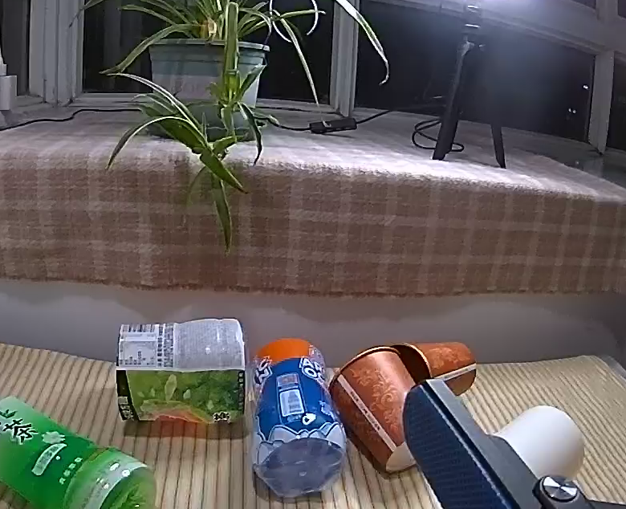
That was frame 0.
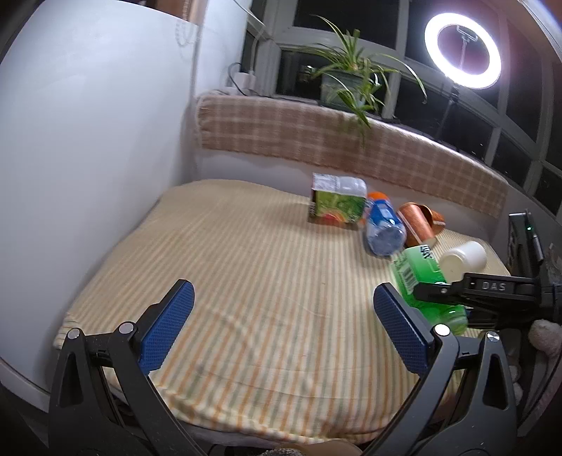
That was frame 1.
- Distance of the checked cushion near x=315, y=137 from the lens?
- 439 mm
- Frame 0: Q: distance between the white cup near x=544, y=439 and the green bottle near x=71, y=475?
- 300 mm
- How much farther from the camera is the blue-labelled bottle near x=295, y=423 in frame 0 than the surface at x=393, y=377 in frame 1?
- 148 mm
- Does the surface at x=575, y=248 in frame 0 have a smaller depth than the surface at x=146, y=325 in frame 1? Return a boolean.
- false
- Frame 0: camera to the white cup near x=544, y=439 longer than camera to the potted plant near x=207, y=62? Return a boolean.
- false
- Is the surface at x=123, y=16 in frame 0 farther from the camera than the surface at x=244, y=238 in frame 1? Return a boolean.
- true
